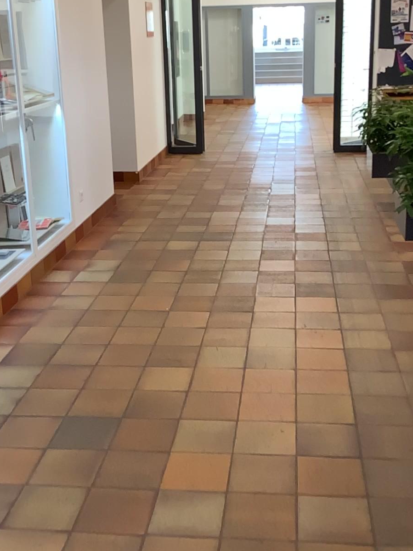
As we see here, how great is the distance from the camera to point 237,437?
10.1 ft

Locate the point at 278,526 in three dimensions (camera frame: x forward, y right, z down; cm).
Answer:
(252, 24, 84)

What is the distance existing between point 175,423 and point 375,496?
91 centimetres

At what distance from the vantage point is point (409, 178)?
458cm

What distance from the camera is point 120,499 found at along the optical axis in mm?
2703

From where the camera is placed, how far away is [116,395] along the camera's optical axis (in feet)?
11.3

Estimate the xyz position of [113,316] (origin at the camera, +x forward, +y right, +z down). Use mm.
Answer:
(4352, -551, 240)

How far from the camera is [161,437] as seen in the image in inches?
122

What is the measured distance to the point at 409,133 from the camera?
15.0ft

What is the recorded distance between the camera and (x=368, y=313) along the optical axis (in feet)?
13.9

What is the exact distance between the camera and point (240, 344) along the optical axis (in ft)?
12.9

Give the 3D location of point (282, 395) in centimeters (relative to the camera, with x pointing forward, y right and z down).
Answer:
(338, 35, 55)

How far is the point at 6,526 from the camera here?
8.47ft
